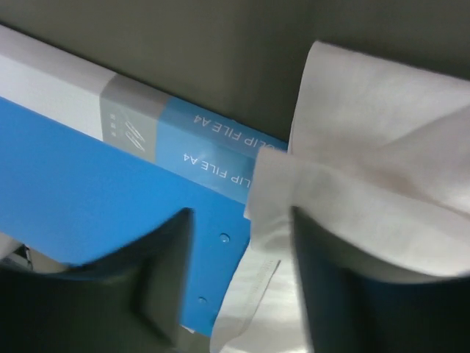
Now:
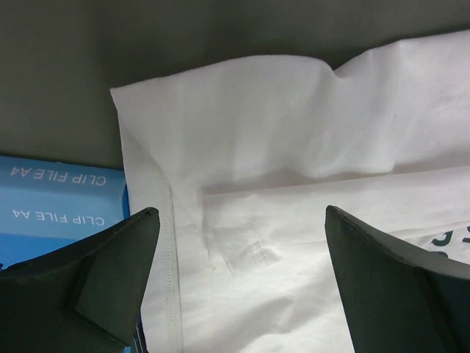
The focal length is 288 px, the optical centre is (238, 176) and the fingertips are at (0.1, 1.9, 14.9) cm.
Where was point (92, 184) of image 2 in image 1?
[260, 150]
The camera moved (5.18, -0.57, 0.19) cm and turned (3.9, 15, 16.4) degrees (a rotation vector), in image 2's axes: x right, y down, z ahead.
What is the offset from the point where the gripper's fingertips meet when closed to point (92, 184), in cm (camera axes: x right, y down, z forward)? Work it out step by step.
Same point in image 1: (260, 150)
Lens distortion: small
Corrected for the turn = (260, 150) rotated by (-3.9, -15, -16.4) degrees = (179, 175)
Parallax in x = 179 - 92 = 87 px
Pixels from centre = 179 - 238 = -59 px
Depth = (focal length * move right - pixels from centre * move ahead) / parallax = (288 * 5.18 - (-59) * 0.19) / 87 = (1491.84 - (-11.21)) / 87 = 1503.05 / 87 = 17.3 cm
Right of the camera = (x - centre x) * depth / focal length = (92 - 238) * 17.3 / 288 = -8.8 cm
Down from the camera = (y - centre y) * depth / focal length = (184 - 176) * 17.3 / 288 = 0.5 cm
From the fingertips = (right, down, depth) - fingertips = (-8.8, 0.5, 17.3) - (0.1, 1.9, 14.9) = (-8.9, -1.4, 2.4) cm
Between the fingers? no
